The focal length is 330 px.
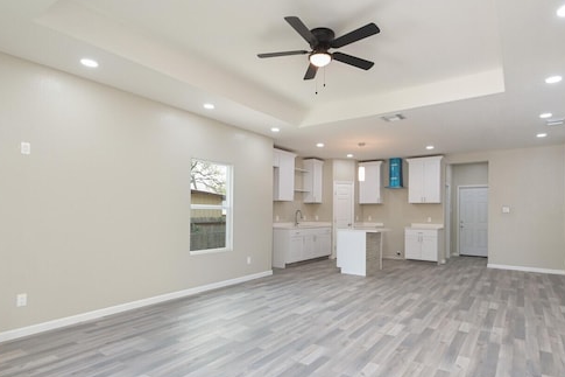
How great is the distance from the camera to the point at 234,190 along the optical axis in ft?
19.5

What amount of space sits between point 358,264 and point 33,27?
19.1 ft

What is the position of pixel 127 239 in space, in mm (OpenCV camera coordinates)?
(-1990, 675, 4384)

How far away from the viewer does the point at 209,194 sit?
5633 millimetres

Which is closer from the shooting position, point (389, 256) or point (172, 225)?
point (172, 225)

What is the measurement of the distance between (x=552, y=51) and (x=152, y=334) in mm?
4769

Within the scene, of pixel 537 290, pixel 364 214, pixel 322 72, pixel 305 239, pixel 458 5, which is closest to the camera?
pixel 458 5

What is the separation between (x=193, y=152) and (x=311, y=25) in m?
2.79

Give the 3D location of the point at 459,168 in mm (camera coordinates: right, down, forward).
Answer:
(5096, -553, 9343)

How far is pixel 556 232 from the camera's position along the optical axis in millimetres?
6627

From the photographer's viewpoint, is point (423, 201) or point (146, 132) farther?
point (423, 201)

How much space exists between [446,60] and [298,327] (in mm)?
3466

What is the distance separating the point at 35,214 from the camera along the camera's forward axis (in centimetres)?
363

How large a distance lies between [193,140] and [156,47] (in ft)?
5.65

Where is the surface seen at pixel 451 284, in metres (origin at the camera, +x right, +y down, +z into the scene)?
(3.02, 1.71, 5.68)

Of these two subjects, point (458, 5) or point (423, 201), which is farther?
point (423, 201)

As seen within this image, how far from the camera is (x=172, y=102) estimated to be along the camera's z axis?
4.79 m

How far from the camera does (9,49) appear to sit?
135 inches

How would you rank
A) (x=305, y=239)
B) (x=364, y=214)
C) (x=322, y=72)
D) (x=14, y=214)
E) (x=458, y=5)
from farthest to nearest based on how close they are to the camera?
1. (x=364, y=214)
2. (x=305, y=239)
3. (x=322, y=72)
4. (x=14, y=214)
5. (x=458, y=5)

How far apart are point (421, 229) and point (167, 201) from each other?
619 cm

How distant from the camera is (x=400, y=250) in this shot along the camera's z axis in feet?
29.4

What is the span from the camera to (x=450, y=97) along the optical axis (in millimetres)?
4372

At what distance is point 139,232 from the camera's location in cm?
452
